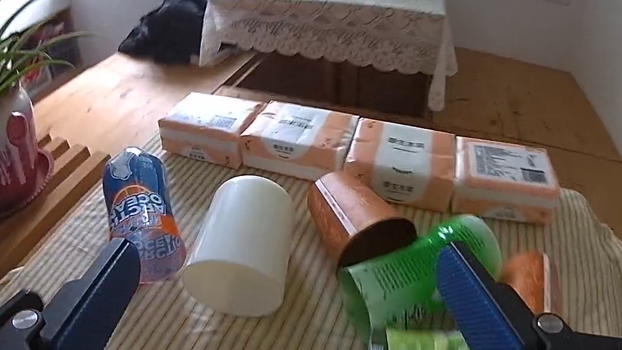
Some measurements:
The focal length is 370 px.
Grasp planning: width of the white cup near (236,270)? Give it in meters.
roughly 0.066 meters
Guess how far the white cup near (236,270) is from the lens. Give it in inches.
The depth is 9.1 inches.
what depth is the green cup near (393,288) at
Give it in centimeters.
The camera is 22.3 centimeters from the green cup near (393,288).
